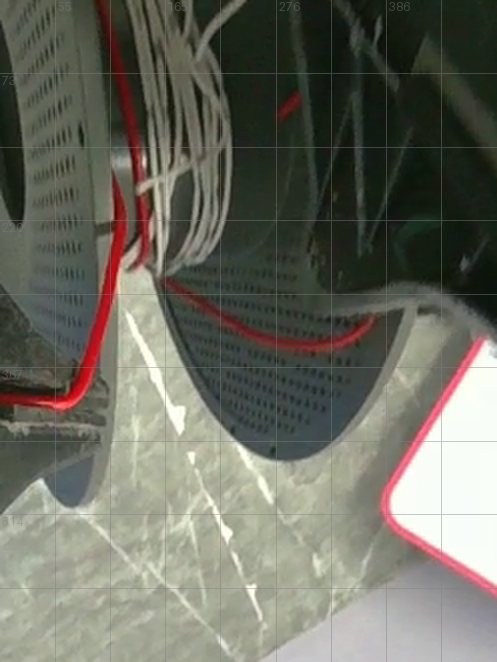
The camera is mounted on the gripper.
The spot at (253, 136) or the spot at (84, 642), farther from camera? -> the spot at (84, 642)
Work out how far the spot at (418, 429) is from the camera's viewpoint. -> about 66.5 cm
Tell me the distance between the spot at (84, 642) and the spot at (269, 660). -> about 18.5 cm
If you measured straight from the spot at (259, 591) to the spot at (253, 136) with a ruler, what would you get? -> about 53.9 cm
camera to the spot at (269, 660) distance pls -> about 71.7 cm
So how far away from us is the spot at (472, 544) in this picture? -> about 60.7 cm
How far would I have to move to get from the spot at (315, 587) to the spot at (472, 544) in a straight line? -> about 15.3 cm
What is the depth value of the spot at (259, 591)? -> about 67.1 cm
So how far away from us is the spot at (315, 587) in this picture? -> about 70.3 cm
